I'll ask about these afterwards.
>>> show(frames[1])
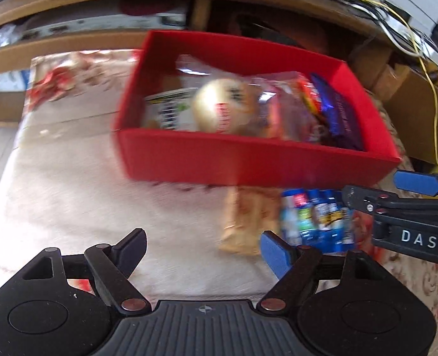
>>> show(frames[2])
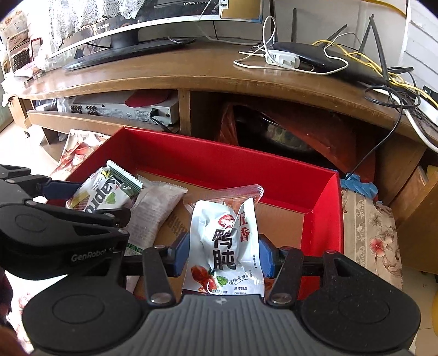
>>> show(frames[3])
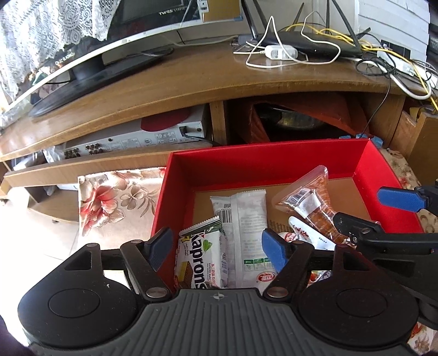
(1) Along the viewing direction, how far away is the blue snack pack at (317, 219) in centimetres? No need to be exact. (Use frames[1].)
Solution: Approx. 21 cm.
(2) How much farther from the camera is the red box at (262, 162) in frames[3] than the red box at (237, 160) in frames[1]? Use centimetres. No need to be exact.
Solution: 6 cm.
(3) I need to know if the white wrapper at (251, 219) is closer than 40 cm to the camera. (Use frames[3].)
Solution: Yep.
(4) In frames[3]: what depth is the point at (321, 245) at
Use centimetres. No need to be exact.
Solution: Approx. 19 cm.
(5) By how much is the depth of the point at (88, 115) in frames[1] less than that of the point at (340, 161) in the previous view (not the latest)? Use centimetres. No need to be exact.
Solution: 5 cm.
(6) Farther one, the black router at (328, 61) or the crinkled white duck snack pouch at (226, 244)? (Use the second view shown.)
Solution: The black router.
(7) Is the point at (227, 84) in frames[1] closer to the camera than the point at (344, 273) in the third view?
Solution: Nope.
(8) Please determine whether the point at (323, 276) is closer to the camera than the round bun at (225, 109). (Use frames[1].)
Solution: Yep.
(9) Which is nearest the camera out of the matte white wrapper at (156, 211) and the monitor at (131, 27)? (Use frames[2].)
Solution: The matte white wrapper.
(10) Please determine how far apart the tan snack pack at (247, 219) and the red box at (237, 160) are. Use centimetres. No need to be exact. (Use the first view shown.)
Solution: Approx. 5 cm.
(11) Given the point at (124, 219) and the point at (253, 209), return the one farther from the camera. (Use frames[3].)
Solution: The point at (124, 219).
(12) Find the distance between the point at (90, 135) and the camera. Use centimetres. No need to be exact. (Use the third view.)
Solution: Approx. 34 cm.
